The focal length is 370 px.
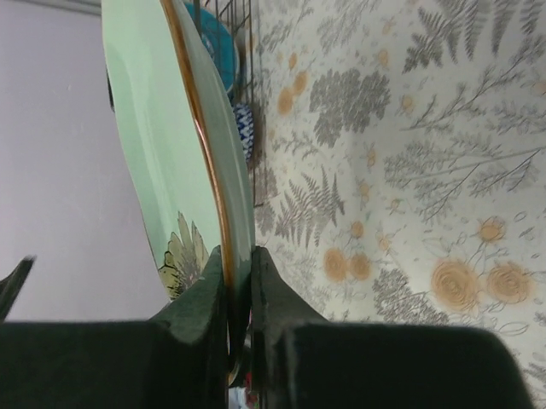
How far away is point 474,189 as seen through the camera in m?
0.291

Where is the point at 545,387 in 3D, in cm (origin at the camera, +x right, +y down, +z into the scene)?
(17.7, 11.9, 25.2)

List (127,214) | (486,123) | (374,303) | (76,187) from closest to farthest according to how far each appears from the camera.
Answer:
(486,123) < (374,303) < (76,187) < (127,214)

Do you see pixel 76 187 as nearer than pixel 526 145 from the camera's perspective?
No

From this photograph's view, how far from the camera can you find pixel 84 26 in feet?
2.693

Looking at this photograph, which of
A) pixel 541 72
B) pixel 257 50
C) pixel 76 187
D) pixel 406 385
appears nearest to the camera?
pixel 406 385

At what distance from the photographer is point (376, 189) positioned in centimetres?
37.7

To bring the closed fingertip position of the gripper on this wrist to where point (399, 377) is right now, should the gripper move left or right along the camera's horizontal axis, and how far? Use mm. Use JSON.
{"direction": "right", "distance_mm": 24}

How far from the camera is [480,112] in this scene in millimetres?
287

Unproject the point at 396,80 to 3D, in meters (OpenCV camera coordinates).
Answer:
(0.114, -0.116, 0.355)

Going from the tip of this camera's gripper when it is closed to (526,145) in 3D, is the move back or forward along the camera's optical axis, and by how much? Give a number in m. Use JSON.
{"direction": "forward", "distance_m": 0.112}

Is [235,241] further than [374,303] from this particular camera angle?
No

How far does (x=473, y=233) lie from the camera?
0.292m

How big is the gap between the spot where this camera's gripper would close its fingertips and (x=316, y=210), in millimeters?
321

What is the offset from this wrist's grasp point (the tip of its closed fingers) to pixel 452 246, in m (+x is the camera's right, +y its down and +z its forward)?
(0.156, 0.014, 0.158)

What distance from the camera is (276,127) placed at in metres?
0.543

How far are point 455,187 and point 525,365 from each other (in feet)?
0.437

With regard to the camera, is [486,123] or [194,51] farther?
[486,123]

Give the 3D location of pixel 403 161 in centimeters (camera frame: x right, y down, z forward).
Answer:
(11.9, -3.9, 34.8)

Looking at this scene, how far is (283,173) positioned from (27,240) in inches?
23.17

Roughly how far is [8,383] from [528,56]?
321 mm

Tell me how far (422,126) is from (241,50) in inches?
16.43

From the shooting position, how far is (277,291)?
94mm

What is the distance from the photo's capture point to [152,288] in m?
0.864

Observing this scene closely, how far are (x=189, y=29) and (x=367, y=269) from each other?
322 millimetres

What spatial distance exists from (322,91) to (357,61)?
60 mm

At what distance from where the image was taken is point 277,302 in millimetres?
87
